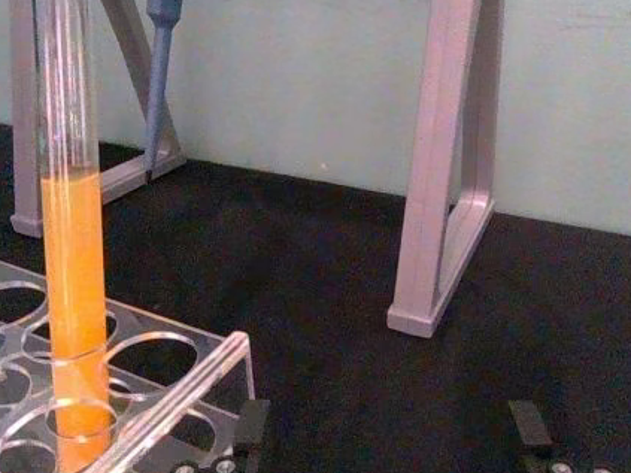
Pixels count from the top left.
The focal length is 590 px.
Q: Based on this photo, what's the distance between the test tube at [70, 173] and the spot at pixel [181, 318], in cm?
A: 14.8
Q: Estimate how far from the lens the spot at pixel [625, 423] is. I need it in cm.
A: 25.2
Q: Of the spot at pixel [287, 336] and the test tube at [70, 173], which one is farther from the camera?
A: spot at pixel [287, 336]
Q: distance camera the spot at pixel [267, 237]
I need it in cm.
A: 41.4
